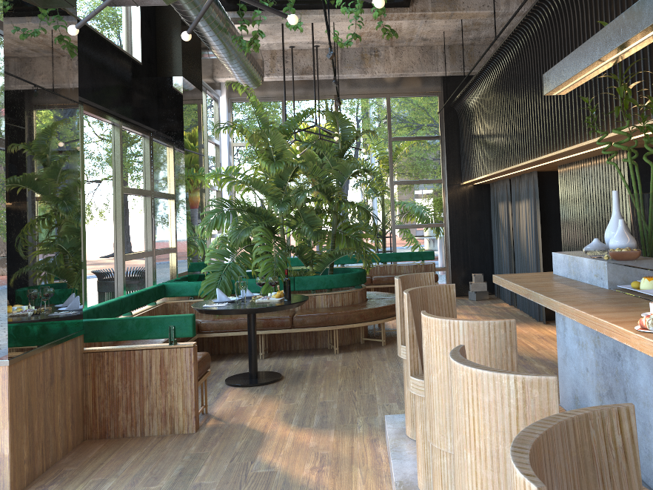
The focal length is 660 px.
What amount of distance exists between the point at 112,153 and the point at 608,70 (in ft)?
15.9

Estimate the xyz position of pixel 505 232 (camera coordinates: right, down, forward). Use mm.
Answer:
(2883, -196, 10403)

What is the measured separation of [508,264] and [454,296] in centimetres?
709

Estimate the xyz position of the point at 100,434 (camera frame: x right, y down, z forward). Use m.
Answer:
(-1.60, 1.34, 5.05)

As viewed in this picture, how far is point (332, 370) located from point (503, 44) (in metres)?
4.17

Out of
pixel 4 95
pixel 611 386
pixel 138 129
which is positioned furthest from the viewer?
pixel 138 129

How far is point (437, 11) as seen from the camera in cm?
775

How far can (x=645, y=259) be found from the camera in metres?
3.47

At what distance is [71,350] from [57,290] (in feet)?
1.55

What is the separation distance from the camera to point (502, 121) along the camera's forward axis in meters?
8.33

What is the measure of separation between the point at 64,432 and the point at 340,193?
4.67 metres

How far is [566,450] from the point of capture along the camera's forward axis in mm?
1174

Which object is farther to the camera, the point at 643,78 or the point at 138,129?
the point at 138,129

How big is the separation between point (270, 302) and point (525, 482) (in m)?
5.38

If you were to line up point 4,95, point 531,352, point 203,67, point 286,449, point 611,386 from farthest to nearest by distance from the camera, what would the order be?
point 203,67
point 531,352
point 286,449
point 4,95
point 611,386

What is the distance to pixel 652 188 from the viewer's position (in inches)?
143

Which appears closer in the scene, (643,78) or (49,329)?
(643,78)

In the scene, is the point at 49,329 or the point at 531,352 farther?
the point at 531,352

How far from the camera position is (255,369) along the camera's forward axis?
21.3 feet

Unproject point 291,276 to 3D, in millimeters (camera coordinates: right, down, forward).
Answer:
(-418, 381, 8208)

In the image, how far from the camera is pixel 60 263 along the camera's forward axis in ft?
15.4

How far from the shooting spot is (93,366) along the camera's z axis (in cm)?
504

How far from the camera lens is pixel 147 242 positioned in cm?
795
